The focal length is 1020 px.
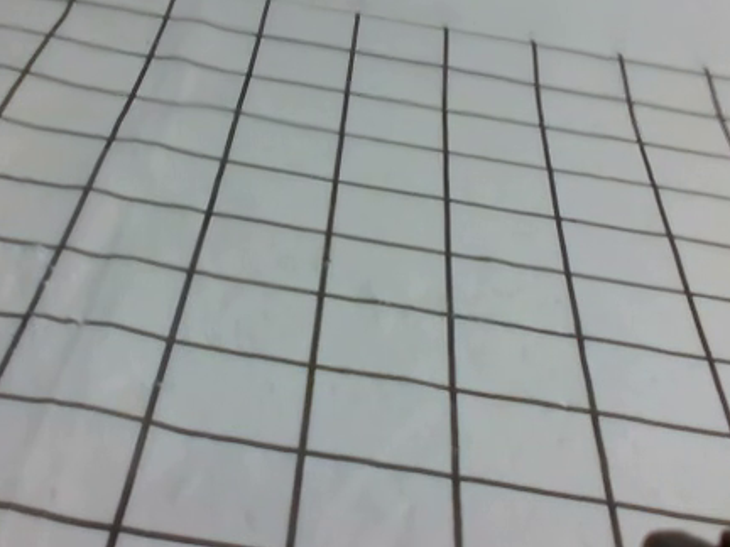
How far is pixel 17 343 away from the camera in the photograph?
0.327 m

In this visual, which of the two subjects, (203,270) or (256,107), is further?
(256,107)

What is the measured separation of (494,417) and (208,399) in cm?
9.7

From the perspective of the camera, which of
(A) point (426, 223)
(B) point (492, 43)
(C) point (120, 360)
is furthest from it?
(B) point (492, 43)

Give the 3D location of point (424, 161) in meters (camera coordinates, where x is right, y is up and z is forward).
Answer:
(0.027, 0.051, 0.470)

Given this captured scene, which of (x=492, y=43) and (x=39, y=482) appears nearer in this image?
(x=39, y=482)

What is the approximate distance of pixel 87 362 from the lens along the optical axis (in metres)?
0.328

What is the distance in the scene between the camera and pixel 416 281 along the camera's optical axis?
40.0cm

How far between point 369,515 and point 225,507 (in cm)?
4.3

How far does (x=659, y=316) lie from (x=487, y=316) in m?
0.072

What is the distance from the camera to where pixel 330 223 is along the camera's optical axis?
418 millimetres

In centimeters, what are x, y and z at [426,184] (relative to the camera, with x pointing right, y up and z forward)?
(2.7, 3.9, 45.6)

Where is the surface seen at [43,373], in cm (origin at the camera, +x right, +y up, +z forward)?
(-10.2, -3.2, 32.0)

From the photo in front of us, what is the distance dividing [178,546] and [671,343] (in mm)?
212

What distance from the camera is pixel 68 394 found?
315mm

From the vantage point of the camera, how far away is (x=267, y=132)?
0.463 m

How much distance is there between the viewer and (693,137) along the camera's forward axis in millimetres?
533

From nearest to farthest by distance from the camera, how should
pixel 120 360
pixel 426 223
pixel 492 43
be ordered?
pixel 120 360 → pixel 426 223 → pixel 492 43

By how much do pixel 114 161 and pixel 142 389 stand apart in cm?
13.1

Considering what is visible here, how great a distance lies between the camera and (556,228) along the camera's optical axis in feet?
1.469

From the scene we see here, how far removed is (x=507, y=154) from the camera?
0.489m

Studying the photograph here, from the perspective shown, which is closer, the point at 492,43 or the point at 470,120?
the point at 470,120

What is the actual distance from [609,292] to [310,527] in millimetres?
180
